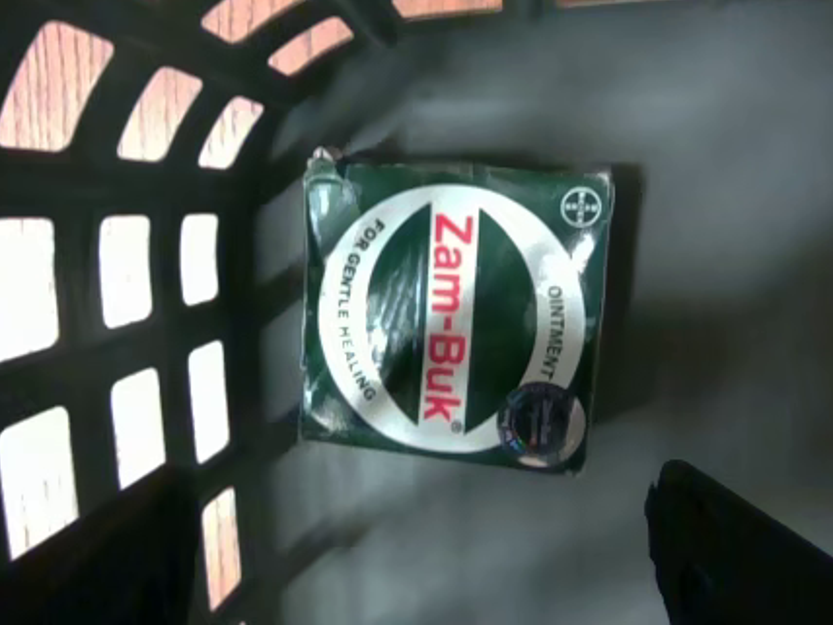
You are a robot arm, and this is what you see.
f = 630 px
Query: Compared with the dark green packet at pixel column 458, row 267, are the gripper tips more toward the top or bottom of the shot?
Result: Bottom
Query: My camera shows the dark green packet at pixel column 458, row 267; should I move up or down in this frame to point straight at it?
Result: Up
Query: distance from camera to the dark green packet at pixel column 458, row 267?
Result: 12.7 cm
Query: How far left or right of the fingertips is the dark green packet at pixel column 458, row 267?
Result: Right by 0.9 cm
